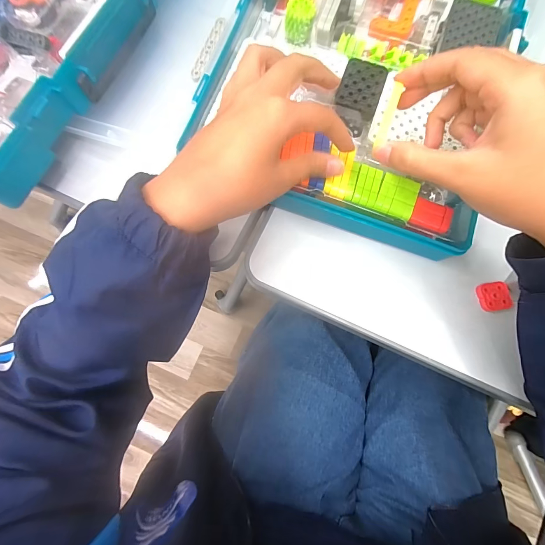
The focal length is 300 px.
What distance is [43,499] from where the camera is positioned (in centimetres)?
17.2

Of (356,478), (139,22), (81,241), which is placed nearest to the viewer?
(81,241)

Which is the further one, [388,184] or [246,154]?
[388,184]

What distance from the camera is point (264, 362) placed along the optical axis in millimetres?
433

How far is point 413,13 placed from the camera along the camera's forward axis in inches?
11.51

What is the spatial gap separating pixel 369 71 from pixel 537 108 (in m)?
0.168

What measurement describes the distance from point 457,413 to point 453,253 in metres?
0.246

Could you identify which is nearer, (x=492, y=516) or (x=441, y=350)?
(x=441, y=350)

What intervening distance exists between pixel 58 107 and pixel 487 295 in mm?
412

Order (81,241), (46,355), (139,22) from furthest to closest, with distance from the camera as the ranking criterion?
(139,22) → (46,355) → (81,241)

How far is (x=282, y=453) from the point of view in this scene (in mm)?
368

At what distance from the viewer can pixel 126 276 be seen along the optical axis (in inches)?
7.30

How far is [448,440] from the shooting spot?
36.3cm

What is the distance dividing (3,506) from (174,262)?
15.7 cm

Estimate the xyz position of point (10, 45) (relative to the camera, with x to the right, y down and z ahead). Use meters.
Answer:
(-0.232, -0.201, 0.269)

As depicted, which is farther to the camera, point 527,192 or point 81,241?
point 81,241

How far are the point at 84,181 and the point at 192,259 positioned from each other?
0.188 metres

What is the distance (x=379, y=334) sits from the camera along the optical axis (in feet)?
0.913

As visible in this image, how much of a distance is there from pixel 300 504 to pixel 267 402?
0.113 metres

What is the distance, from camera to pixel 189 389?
83.8 cm

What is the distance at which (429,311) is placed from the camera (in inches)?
10.98

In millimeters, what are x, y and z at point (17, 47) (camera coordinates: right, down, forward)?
(-226, -200, 270)

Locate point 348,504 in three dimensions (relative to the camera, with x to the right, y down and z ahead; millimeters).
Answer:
(90, 277, 363)
